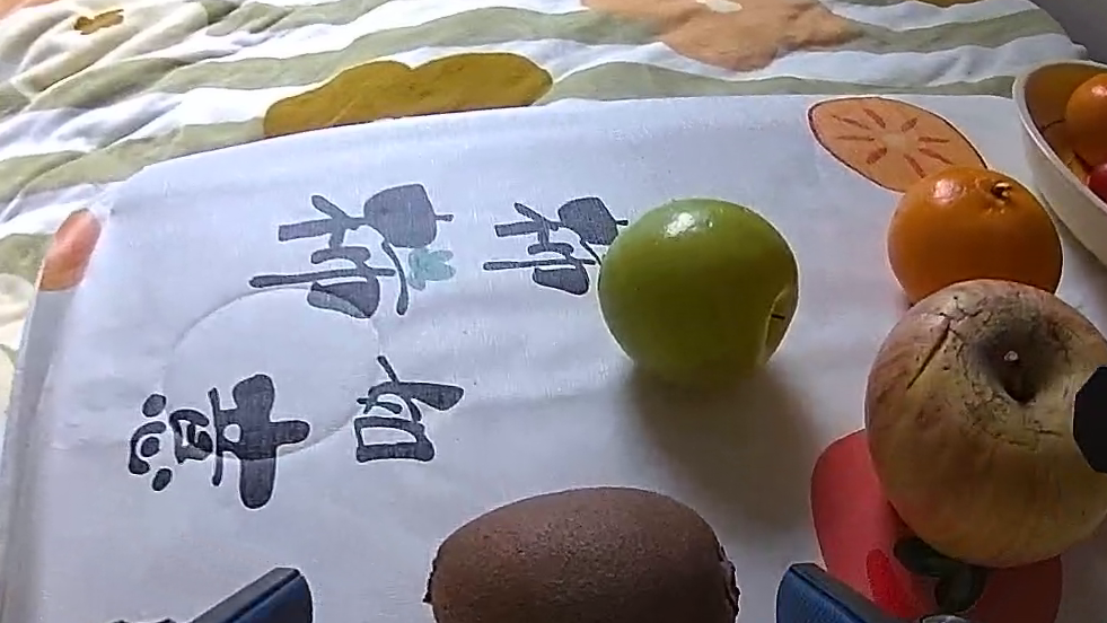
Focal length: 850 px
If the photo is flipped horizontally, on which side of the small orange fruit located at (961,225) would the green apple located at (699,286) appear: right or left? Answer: right
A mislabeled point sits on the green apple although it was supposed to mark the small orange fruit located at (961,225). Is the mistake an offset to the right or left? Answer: left
